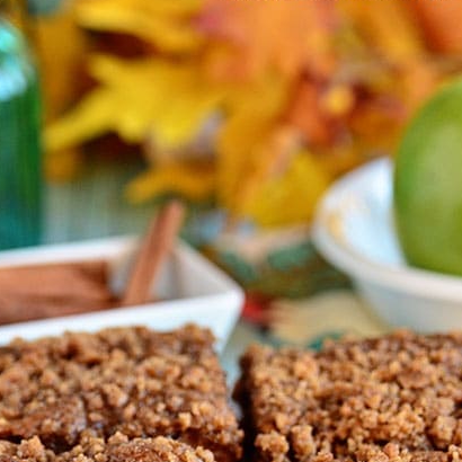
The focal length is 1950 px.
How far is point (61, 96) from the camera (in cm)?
85.5
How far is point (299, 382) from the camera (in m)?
0.563
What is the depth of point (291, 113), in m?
0.761
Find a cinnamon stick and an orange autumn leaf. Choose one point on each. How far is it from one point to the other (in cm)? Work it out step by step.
Cinnamon stick: pixel (153, 254), depth ≈ 68.4 cm
Orange autumn leaf: pixel (266, 11), depth ≈ 74.5 cm
Difference in the image plane ≈ 10.1 cm
Depth difference = 74.5 - 68.4 = 6.1 cm
Total distance = √(difference in the image plane² + depth difference²) = √(10.1² + 6.1²) = 11.8 cm
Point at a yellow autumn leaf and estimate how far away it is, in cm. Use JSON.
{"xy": [140, 103], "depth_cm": 77.8}
